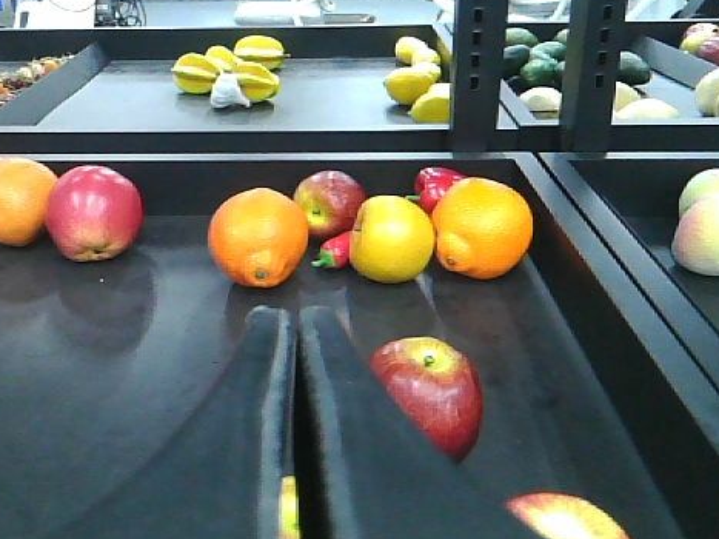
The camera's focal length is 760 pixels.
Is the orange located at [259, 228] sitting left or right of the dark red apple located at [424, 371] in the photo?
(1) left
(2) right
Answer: (1)
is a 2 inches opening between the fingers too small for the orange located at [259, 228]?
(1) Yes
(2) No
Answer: (1)
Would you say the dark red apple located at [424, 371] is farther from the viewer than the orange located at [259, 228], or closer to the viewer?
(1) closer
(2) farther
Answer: (1)
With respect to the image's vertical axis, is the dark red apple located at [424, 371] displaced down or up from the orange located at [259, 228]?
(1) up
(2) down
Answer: (2)
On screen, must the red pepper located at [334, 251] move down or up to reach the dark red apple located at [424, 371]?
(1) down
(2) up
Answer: (1)
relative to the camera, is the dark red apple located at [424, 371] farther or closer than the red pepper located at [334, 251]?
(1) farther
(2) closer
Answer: (2)
